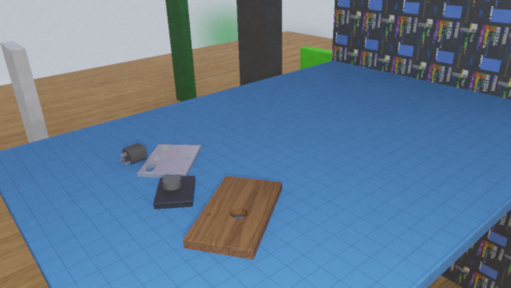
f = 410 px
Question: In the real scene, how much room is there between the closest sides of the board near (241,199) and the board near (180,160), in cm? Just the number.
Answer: 9.3

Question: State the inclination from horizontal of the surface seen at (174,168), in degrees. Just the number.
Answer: 0

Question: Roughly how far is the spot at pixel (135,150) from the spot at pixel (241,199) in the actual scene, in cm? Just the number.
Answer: 31.8

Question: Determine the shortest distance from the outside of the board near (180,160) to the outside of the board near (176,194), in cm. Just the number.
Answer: 1.4

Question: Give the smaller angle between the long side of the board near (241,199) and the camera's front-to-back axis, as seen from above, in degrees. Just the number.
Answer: 16

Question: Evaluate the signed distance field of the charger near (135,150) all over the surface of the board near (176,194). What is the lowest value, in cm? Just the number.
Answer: 11.3

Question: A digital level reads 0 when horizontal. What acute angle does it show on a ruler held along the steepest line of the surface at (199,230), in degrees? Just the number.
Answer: 0

